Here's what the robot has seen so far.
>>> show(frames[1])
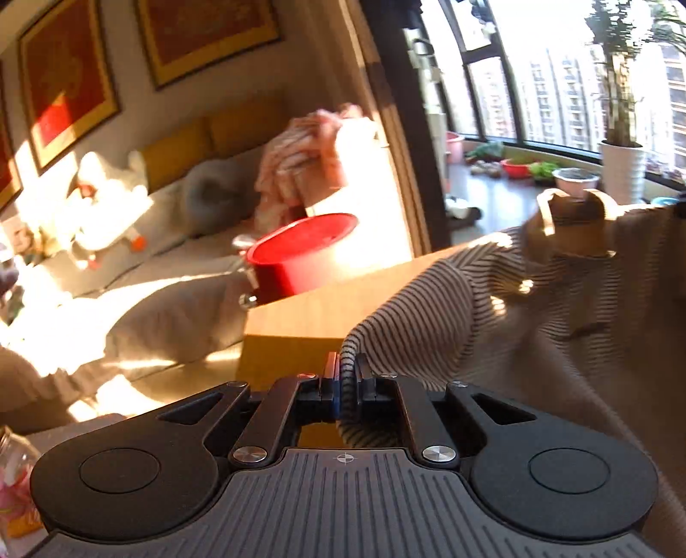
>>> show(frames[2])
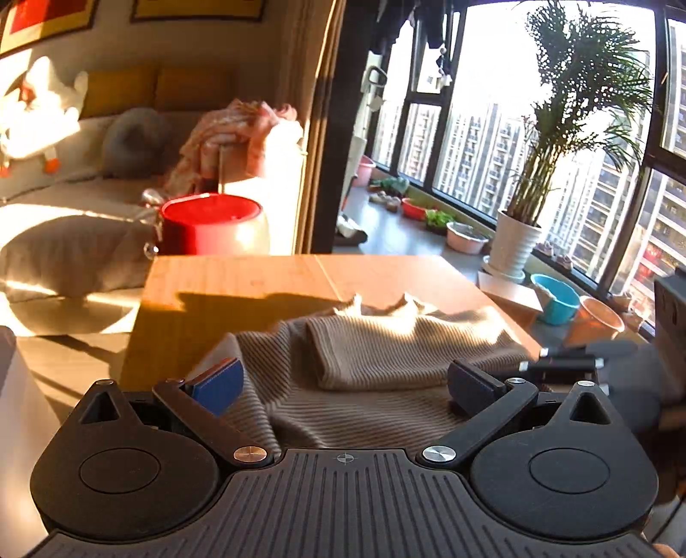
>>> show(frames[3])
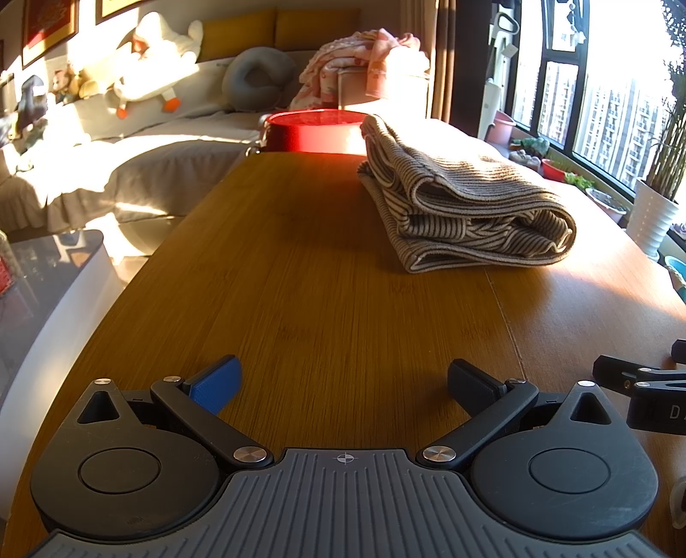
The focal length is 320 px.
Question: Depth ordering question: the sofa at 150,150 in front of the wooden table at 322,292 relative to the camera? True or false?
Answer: false

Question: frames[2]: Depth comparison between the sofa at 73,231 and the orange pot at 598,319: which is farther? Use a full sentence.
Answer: Comparing the sofa at 73,231 with the orange pot at 598,319, the object at greater depth is the orange pot.

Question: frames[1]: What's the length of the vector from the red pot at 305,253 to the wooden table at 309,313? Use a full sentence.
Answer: Going straight from the red pot at 305,253 to the wooden table at 309,313 covers 5.5 inches.

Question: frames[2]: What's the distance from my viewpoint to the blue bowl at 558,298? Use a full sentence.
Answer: Relative to the camera, the blue bowl at 558,298 sits at a depth of 62.9 inches.

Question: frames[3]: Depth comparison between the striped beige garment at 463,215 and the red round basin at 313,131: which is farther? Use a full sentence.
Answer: Seen from the camera, of the striped beige garment at 463,215 and the red round basin at 313,131 the further one is the red round basin.

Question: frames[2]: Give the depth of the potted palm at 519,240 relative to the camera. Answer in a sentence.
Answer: The distance from the camera to the potted palm at 519,240 comes out to 68.3 inches.

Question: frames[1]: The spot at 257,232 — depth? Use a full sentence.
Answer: From the lens, the spot at 257,232 is about 36.8 inches away.

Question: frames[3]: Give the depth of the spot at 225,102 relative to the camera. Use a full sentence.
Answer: From the lens, the spot at 225,102 is about 46.8 inches away.

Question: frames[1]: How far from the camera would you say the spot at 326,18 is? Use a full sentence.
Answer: The distance from the camera to the spot at 326,18 is 31.1 inches.

